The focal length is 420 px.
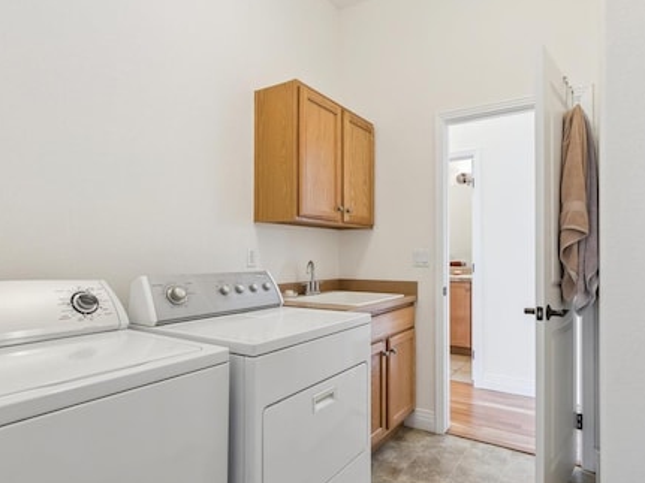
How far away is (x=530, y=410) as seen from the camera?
9.83ft

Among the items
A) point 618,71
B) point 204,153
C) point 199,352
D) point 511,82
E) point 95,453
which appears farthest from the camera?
point 511,82

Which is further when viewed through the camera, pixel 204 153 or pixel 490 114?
pixel 490 114

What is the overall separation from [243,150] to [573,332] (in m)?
2.03

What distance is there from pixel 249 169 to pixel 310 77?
0.94 metres

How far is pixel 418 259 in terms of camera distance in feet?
9.10

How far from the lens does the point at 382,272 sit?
293 centimetres

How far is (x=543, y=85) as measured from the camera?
168cm

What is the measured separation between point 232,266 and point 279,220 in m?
0.36

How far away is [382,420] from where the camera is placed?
2313mm

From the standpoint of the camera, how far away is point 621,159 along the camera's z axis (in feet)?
4.67

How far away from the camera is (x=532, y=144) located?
357cm

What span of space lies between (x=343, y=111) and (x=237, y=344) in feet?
6.22

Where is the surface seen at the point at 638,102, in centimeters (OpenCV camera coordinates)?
(106, -46, 140)

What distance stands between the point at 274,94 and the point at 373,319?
134 cm

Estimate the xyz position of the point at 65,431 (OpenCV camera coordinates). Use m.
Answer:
(-0.49, 0.36, 0.79)

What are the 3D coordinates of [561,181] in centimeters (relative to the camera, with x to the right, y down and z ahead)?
(107, -26, 186)

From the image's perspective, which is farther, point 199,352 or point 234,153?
point 234,153

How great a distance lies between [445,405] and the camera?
2.66 m

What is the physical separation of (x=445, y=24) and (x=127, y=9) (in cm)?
193

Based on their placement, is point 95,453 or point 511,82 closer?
point 95,453

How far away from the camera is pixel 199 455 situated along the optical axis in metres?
1.04

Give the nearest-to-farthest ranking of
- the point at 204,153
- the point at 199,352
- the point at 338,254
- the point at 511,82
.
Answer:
the point at 199,352 < the point at 204,153 < the point at 511,82 < the point at 338,254
